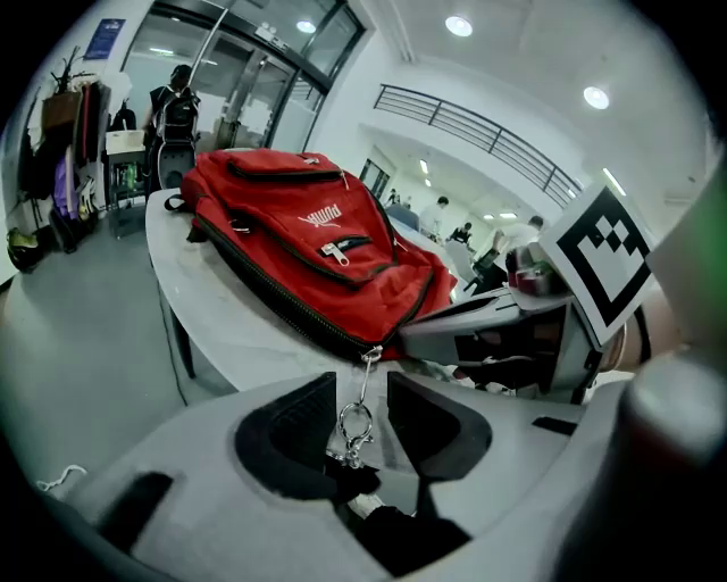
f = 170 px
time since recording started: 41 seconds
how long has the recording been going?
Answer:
41 seconds
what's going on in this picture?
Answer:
a gripper is up close to a red backpack on a white table, in a bright room with a few people in the background.
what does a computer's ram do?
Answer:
it holds the data and programs the computer is using at the moment.
The main zipper at pixel (x=283, y=300) is how far from the camera in centimetres?
Answer:
12 cm from the camera.
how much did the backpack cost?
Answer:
i can't tell its price from a photo.
